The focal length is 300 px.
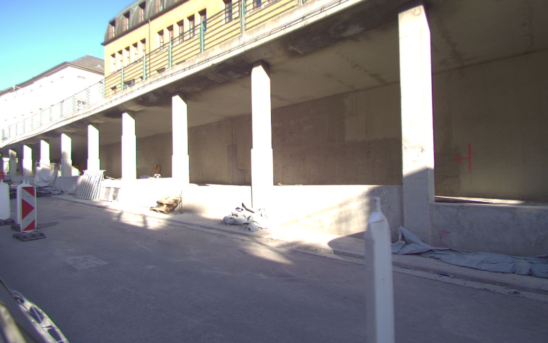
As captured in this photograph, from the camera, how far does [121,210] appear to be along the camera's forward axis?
11.4 m

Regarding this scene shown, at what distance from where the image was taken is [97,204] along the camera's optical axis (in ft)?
44.2

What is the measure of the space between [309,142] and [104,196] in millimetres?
10395

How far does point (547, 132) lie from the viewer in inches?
313

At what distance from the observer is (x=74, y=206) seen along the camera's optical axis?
1293 cm

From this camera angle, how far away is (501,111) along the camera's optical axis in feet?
28.1

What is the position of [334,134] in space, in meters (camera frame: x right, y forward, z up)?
(2.49, 12.01, 1.47)

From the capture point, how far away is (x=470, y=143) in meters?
9.05

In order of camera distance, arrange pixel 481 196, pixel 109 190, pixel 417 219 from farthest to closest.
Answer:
pixel 109 190, pixel 481 196, pixel 417 219

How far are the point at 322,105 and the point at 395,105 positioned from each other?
298 centimetres

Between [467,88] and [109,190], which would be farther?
[109,190]

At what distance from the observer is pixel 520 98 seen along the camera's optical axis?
8.28 metres

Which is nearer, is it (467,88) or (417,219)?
(417,219)

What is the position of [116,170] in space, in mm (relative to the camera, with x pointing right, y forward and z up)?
(-13010, 24253, 66)

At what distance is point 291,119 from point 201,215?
242 inches

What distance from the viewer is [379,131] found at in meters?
10.8

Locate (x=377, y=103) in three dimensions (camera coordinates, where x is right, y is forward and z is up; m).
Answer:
(3.82, 10.92, 2.42)

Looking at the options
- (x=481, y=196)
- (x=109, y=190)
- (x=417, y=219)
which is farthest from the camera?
(x=109, y=190)

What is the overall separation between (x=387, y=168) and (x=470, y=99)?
10.5 feet

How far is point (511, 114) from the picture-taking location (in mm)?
8421

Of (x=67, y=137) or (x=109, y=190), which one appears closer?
(x=109, y=190)

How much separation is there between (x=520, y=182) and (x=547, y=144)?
1145 mm

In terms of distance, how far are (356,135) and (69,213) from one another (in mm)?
11087
